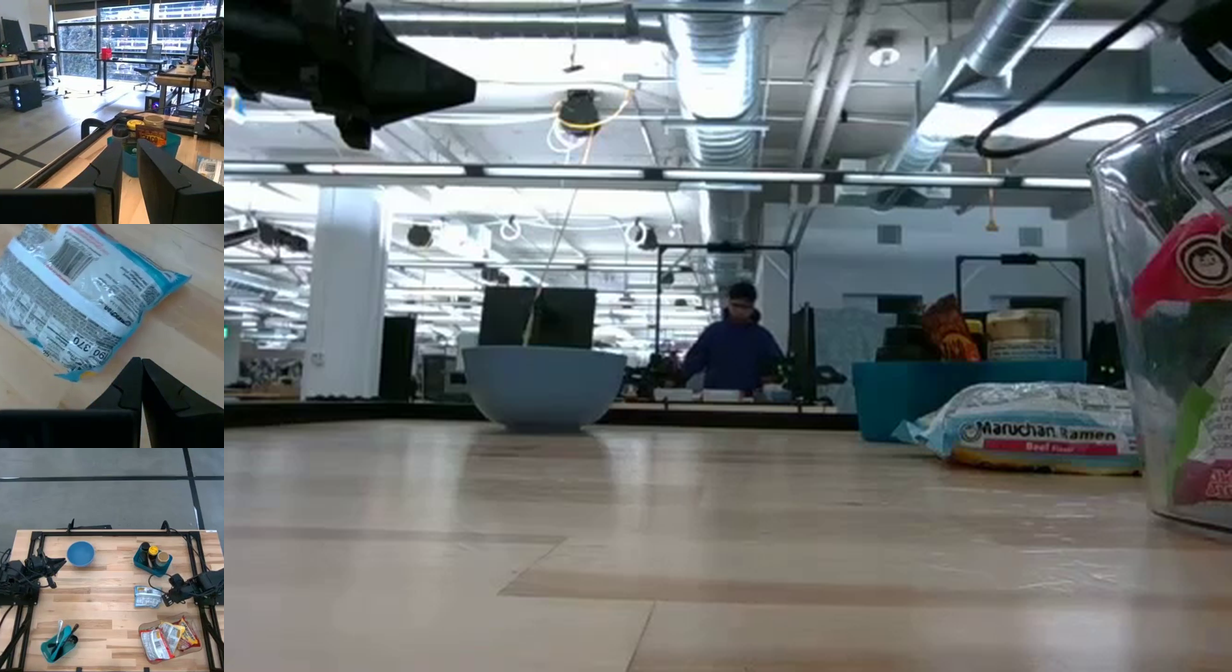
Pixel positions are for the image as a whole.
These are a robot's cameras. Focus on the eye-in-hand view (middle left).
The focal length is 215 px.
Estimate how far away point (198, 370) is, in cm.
16.3
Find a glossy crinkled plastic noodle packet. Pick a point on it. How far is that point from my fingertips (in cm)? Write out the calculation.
Where the fingertips would meet: pixel (143, 367), depth ≈ 10.9 cm
Glossy crinkled plastic noodle packet: pixel (76, 297), depth ≈ 14.0 cm
Ahead = object depth − fingertip depth = 14.0 − 10.9 = 3.1 cm
Right of the fingertips ≈ -4.1 cm
Down from the fingertips ≈ -4.1 cm
Straight-line distance = √(ahead² + right² + down²) = √(3.1² + (-4.1)² + (-4.1)²) = 6.6 cm
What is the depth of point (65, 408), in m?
0.193
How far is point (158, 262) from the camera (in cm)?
16.9
